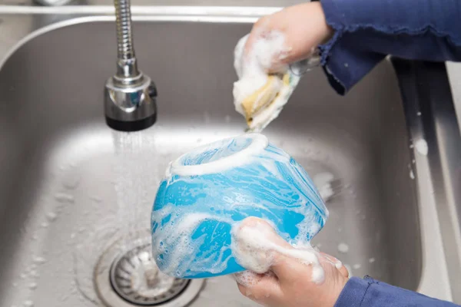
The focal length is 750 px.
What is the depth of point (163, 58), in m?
0.900
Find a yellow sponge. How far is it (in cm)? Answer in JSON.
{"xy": [263, 96], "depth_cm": 70.6}
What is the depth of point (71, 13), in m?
0.866
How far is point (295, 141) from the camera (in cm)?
94.0
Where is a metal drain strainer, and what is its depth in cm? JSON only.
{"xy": [143, 278], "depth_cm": 80.6}
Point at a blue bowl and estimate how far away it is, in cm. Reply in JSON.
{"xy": [228, 203], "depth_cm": 54.1}
